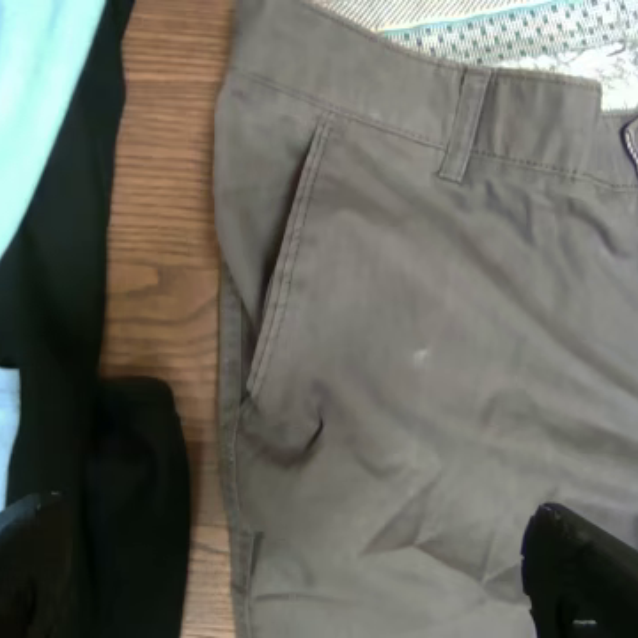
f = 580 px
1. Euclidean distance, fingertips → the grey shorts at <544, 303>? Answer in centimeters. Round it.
22cm
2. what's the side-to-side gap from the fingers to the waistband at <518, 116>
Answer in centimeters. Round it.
right by 10cm
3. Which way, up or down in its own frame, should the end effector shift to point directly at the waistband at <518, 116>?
up
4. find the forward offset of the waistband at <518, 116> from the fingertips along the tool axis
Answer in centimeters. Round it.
22cm
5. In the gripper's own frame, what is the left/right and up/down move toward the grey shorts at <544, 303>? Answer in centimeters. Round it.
right by 12cm, down by 4cm
